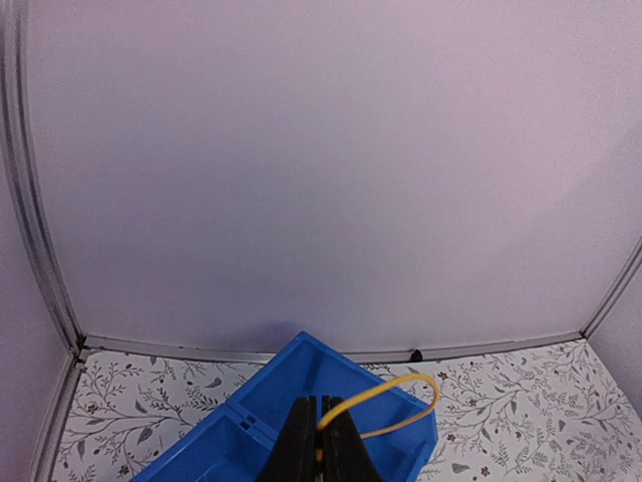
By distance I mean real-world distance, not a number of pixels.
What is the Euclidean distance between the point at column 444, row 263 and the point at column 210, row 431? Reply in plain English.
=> Between the point at column 444, row 263 and the point at column 210, row 431, the distance is 397 millimetres.
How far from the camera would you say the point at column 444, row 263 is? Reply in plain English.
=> From where the picture was taken, the point at column 444, row 263 is about 498 millimetres away.
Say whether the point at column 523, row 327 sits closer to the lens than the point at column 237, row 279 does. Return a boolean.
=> False
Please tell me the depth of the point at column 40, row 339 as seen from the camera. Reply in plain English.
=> From the viewpoint of this photo, the point at column 40, row 339 is 387 millimetres away.
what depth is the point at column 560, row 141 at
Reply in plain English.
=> Seen from the camera, the point at column 560, row 141 lies at a depth of 405 millimetres.
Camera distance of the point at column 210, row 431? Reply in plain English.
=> The point at column 210, row 431 has a depth from the camera of 312 millimetres.
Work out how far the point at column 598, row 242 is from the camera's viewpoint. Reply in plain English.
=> From where the picture was taken, the point at column 598, row 242 is about 541 millimetres away.
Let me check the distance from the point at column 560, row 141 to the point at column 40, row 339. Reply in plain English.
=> The estimated distance from the point at column 40, row 339 to the point at column 560, row 141 is 836 millimetres.
